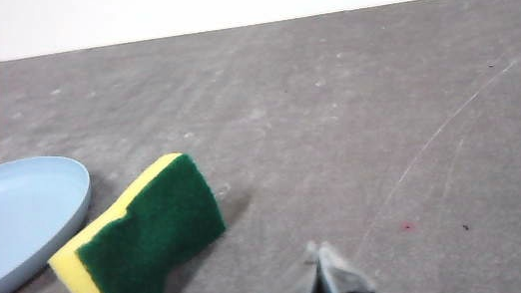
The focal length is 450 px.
**sideways offset the plate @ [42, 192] vs gripper
I need it in inches.**
10.1 in left

**What is the remaining forward travel for the fingers to reach the plate in inches?**
10.6 in

**What forward distance along the gripper's pointing direction separates the fingertips from the sponge in inches?**
4.1 in

**I need to center on the sponge. Shift left or right?**
left

